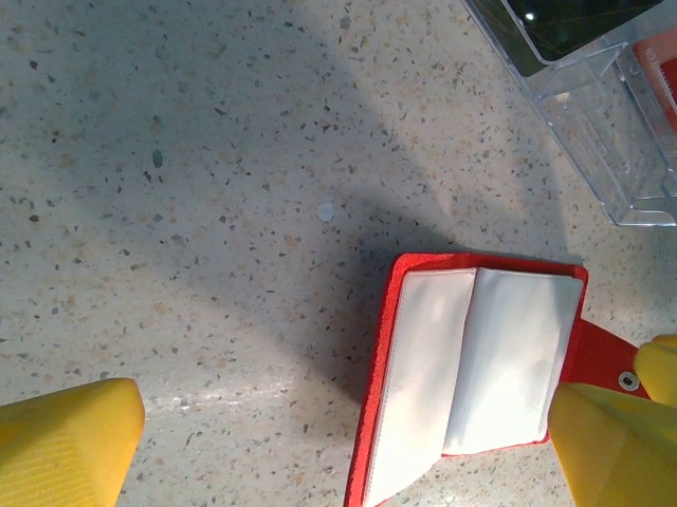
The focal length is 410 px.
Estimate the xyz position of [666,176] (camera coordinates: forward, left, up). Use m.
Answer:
(0.244, -0.197, 0.046)

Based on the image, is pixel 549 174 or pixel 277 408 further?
pixel 549 174

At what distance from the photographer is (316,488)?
0.188 meters

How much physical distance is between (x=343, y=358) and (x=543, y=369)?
4.58 inches

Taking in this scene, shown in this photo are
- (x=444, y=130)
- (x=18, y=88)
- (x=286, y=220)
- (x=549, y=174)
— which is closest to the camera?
(x=18, y=88)

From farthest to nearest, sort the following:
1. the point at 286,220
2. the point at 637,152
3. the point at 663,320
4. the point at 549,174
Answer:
the point at 663,320 > the point at 637,152 > the point at 549,174 > the point at 286,220

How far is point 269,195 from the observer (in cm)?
15.5

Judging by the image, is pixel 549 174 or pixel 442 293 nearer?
pixel 442 293

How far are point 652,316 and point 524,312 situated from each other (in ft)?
0.425

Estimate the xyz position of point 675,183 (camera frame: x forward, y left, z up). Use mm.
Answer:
(242, -200, 41)

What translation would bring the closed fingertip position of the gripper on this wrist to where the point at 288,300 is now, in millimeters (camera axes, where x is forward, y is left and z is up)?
(72, 21, 15)

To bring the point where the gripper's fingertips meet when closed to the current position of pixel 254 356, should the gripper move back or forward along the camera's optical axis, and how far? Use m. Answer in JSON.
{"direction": "forward", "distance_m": 0.071}

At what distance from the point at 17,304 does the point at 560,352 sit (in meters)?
0.246

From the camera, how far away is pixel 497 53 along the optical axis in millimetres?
183

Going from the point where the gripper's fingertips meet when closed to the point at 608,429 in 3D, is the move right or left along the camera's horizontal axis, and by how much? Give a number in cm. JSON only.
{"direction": "right", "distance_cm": 4.8}

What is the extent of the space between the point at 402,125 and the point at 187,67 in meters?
0.085

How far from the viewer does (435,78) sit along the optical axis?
173mm

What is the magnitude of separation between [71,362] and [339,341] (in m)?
0.099

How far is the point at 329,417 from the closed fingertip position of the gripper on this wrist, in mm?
98

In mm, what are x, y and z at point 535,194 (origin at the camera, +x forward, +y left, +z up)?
(207, -100, 29)

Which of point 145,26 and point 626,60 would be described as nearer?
point 145,26

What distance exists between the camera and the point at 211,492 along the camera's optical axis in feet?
0.549

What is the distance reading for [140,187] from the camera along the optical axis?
0.450ft

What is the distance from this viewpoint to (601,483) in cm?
7.7

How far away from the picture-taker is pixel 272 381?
6.66 inches

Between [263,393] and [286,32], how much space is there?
13.9 cm

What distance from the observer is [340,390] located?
18.3 centimetres
